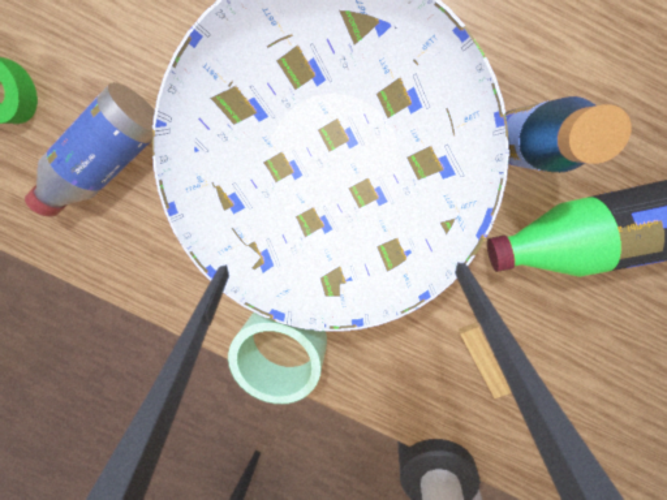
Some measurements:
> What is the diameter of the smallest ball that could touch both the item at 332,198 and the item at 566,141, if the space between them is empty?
0.9 cm
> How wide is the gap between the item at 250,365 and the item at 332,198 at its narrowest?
2.7 cm
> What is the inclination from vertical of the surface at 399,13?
34 deg
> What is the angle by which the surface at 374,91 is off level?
35 deg
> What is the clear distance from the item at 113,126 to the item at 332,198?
4.2 cm
